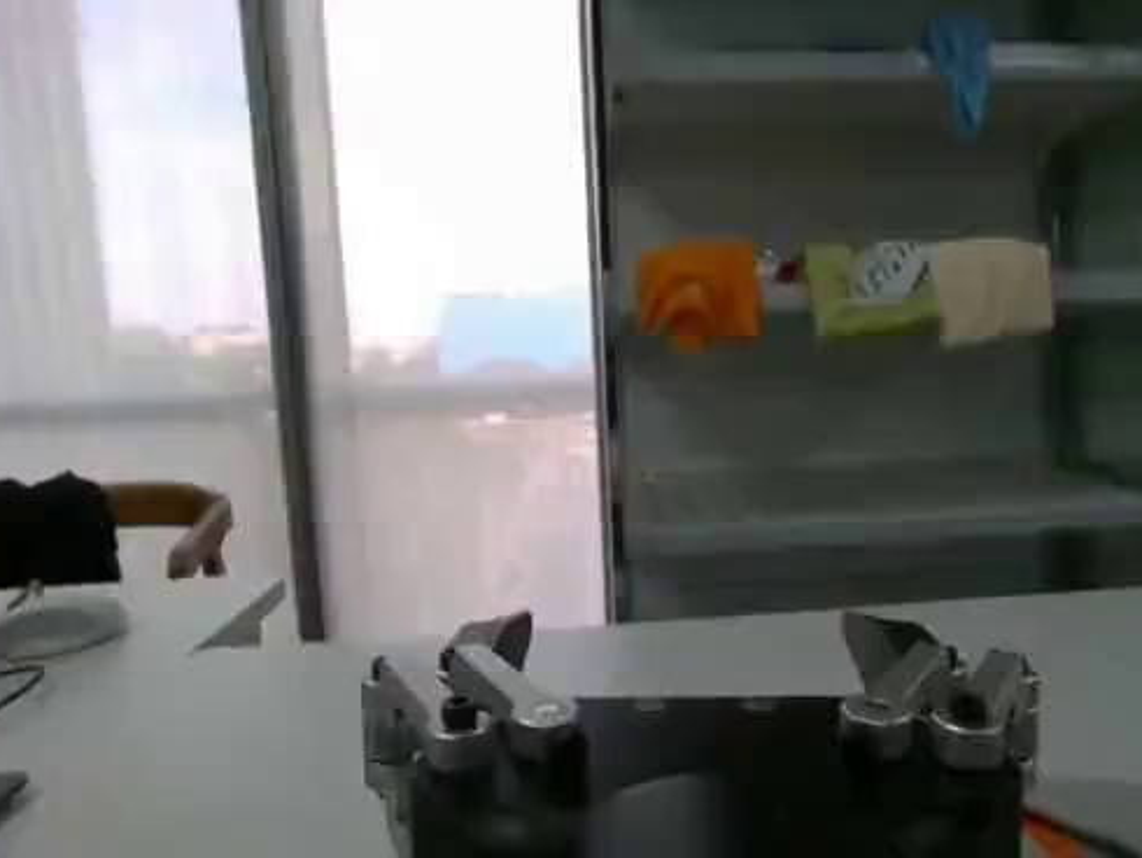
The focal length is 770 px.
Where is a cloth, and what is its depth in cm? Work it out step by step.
Location: (991, 271)
Endpoints: (986, 239), (997, 337)
Span in pixels = sqrt((997 - 986)^2 + (337 - 239)^2) = 99 px
True span: about 15.0 cm
Distance from the camera = focal length * true span / span in pixels = 770 * 15.0 / 99 = 116.7 cm
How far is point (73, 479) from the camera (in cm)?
153.2
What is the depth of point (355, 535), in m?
1.766
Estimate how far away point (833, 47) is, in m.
1.505
